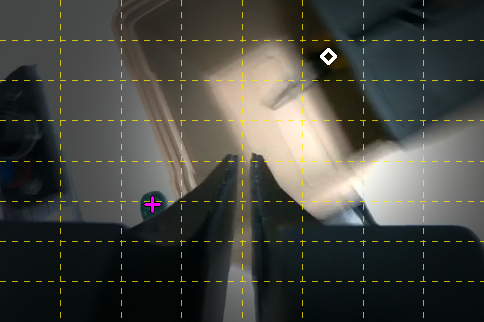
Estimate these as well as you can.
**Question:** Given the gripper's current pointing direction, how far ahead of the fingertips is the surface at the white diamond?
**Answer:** 0.248 m

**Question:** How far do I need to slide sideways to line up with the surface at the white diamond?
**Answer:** Right: 0.086 m

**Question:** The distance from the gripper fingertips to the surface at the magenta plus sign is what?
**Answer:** 0.317 m

